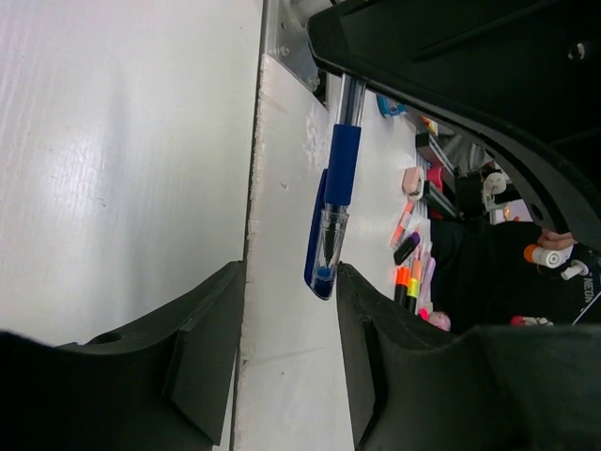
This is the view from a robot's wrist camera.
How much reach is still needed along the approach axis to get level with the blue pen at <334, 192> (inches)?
I'd say 0.5 inches.
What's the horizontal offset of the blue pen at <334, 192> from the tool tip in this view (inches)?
0.7 inches to the right, roughly.
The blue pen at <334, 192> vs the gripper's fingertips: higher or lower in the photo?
In the photo, the blue pen at <334, 192> appears higher than the gripper's fingertips.
